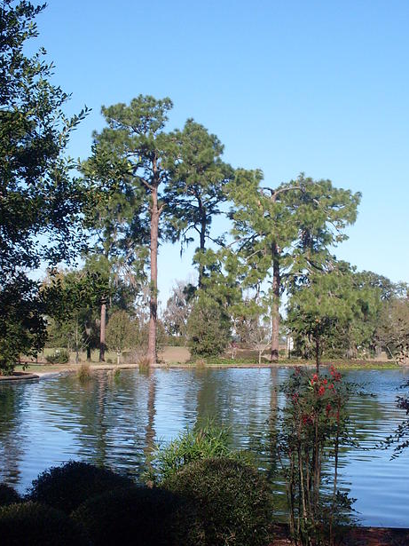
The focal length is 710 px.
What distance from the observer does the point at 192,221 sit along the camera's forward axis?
5592 cm

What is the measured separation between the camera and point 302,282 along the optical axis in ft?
180

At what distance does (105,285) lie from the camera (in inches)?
288

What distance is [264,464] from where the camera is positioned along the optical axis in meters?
11.6

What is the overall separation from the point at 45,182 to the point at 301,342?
118 inches

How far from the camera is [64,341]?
1853 inches

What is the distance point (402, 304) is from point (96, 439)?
55143 mm

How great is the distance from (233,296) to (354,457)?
37.3 meters

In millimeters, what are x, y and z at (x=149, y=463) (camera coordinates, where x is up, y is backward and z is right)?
(-3163, -11616, -915)

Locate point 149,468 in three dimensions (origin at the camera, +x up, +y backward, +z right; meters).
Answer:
(-3.05, -10.95, -0.86)

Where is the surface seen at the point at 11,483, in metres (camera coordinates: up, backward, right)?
(-2.97, -9.96, -2.73)

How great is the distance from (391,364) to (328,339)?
47029mm

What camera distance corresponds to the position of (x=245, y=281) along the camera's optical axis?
5165 centimetres

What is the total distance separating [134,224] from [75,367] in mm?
16721

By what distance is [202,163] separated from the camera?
53967 millimetres

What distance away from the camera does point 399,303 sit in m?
68.5

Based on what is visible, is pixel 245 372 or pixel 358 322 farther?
pixel 358 322

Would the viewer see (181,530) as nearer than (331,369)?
Yes

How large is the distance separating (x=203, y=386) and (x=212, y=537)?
25.2 m

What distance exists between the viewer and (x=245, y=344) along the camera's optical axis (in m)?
65.0

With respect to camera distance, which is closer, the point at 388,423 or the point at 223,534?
the point at 223,534

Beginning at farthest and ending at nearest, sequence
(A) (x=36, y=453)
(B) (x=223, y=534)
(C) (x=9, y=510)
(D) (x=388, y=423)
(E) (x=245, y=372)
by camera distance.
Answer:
(E) (x=245, y=372), (D) (x=388, y=423), (A) (x=36, y=453), (B) (x=223, y=534), (C) (x=9, y=510)

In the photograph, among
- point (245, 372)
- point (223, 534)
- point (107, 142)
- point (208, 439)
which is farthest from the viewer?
point (107, 142)
